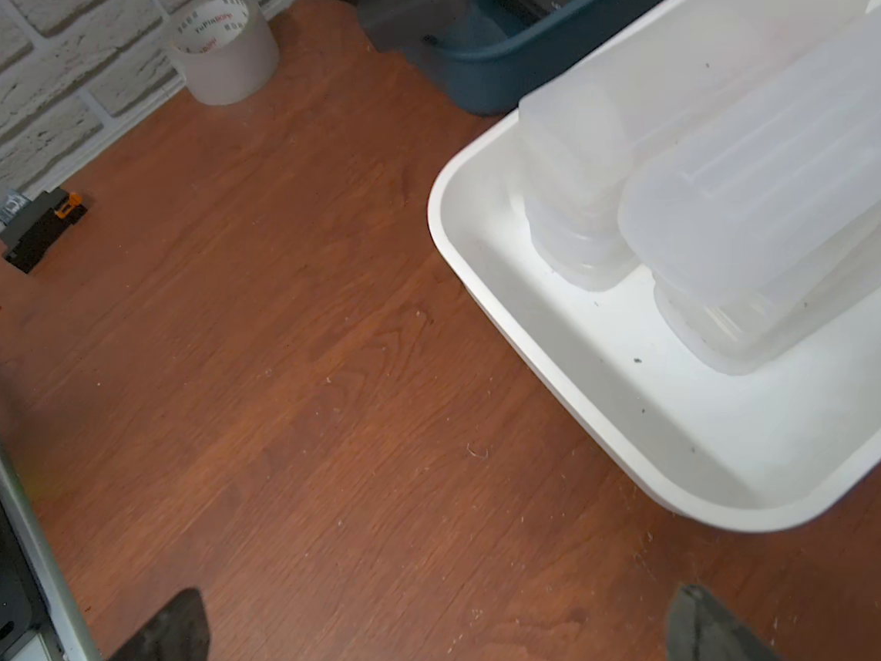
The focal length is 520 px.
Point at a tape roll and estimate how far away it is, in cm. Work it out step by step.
Position in the image: (224, 52)
Opposite edges: (181, 76), (266, 20)
Size in the image = sqrt((266 - 181)**2 + (76 - 20)**2) = 102 px
Physical size ~ 9.2 cm
Depth = focal length * physical size / size in the image = 520 * 9.2 / 102 = 46.9 cm
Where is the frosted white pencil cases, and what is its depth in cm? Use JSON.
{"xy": [825, 131], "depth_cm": 25.9}
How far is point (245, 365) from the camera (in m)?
0.36
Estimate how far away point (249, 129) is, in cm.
47.1
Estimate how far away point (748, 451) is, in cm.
28.1
